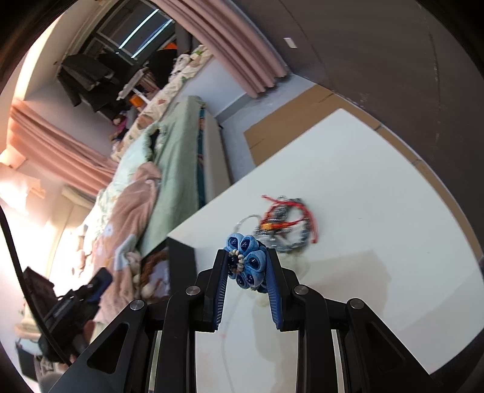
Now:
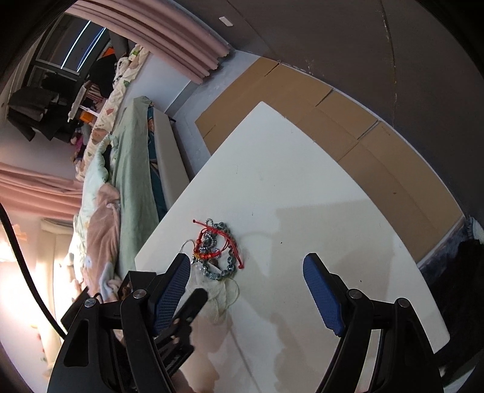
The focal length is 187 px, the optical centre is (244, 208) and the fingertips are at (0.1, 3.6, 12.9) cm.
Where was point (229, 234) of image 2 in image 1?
[306, 208]
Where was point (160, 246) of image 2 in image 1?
[200, 228]
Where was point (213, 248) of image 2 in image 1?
[286, 221]
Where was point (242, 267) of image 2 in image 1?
[315, 242]
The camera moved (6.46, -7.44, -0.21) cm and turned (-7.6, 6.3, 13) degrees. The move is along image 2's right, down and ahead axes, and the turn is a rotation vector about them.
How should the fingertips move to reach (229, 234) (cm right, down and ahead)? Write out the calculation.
Same point in image 1: (306, 208)
Lens distortion: small
Without the rotation = (306, 208) rotated by (7.6, -6.3, -13) degrees = (280, 172)
Shift in y = 172 - 234 = -62 px
Pixels from centre = 172 - 208 = -36 px
Depth = (focal length · move down - pixels from centre · move ahead) / shift = (187 · (-7.44) - (-36) · (-0.21)) / (-62) = (-1391.28 - 7.56) / (-62) = -1398.84 / (-62) = 22.6 cm
Right of the camera = (x - centre x) · depth / focal length = (229 - 244) · 22.6 / 187 = -1.8 cm
Down from the camera = (y - centre y) · depth / focal length = (234 - 208) · 22.6 / 187 = 3.1 cm
From the fingertips = (right, down, depth) - fingertips = (-1.8, 3.1, 22.6) - (0.1, 3.6, 12.9) = (-1.9, -0.5, 9.7) cm
If I closed now, would that point be between the fingertips? no
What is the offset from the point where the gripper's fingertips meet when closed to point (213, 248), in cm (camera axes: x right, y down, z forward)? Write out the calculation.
Same point in image 1: (286, 221)
Lens distortion: small
Without the rotation = (286, 221) rotated by (7.6, -6.3, -13) degrees = (264, 189)
Shift in y = 189 - 248 = -59 px
Pixels from centre = 189 - 208 = -19 px
Depth = (focal length · move down - pixels from centre · move ahead) / shift = (187 · (-7.44) - (-19) · (-0.21)) / (-59) = (-1391.28 - 3.99) / (-59) = -1395.27 / (-59) = 23.6 cm
Right of the camera ≈ -4.1 cm
Down from the camera ≈ 5.2 cm
From the fingertips = (right, down, depth) - fingertips = (-4.1, 5.2, 23.6) - (0.1, 3.6, 12.9) = (-4.2, 1.6, 10.7) cm
If I closed now, would that point be between the fingertips? no
